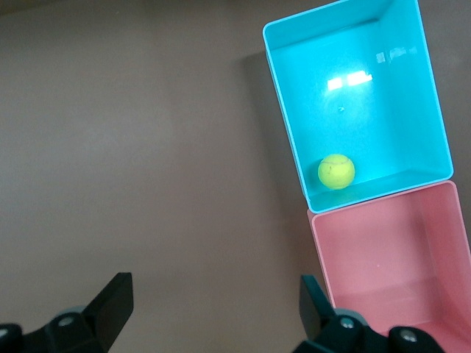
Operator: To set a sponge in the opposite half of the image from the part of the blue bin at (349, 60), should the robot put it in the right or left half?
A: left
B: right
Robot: A
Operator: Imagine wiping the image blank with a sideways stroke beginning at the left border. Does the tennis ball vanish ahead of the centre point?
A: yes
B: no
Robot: B
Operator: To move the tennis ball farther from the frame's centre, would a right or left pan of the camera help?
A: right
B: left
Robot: B
